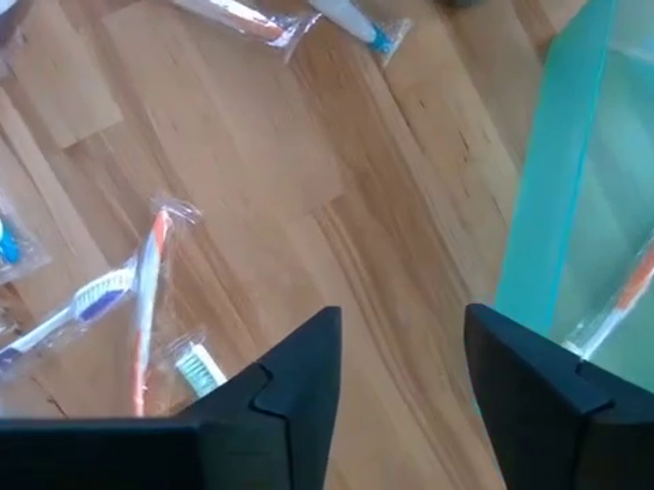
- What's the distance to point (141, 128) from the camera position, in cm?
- Around 23.7 cm.
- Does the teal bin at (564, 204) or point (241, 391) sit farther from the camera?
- My answer is the teal bin at (564, 204).
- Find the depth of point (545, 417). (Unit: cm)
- It's about 6.6 cm away.
